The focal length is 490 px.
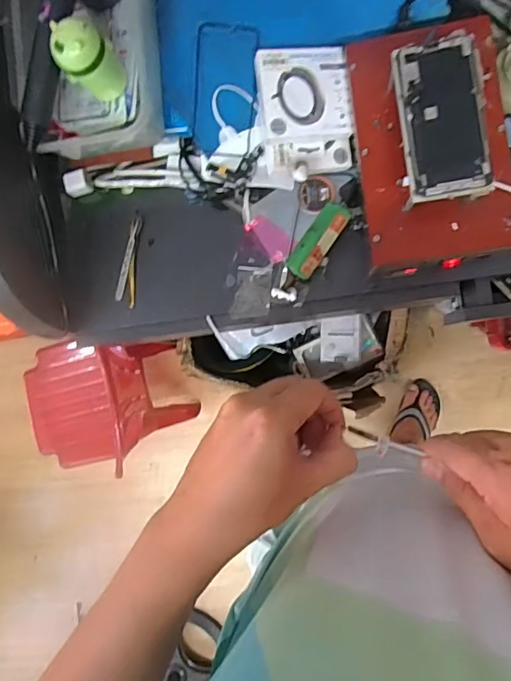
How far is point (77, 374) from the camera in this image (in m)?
1.202

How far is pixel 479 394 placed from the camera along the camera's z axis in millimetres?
1328

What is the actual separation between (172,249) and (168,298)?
0.223 feet

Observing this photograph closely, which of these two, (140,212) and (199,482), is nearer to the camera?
(199,482)

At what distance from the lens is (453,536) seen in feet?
0.964

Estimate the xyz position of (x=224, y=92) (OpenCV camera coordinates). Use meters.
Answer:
(-0.038, -0.305, 0.596)

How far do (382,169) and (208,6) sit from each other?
0.930 feet

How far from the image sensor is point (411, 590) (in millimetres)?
263

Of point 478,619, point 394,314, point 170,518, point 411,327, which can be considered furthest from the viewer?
point 411,327

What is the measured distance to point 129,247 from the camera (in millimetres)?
659

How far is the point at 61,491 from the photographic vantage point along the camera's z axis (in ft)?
4.948

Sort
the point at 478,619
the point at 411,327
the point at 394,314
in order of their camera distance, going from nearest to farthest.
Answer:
the point at 478,619 < the point at 394,314 < the point at 411,327

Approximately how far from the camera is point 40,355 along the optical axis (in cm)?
117.3

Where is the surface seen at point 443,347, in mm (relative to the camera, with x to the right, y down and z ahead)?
(525, 19, 1353)

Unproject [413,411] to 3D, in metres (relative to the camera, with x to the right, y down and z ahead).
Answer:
(0.431, 0.194, 1.319)

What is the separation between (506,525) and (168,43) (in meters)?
0.616

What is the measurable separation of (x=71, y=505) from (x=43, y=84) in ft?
4.273

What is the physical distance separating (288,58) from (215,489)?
509 millimetres

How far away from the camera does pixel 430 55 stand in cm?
49.1

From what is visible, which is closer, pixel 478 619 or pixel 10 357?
pixel 478 619

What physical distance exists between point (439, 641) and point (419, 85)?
18.61 inches

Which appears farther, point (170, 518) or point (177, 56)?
point (177, 56)

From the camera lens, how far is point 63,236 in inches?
26.39
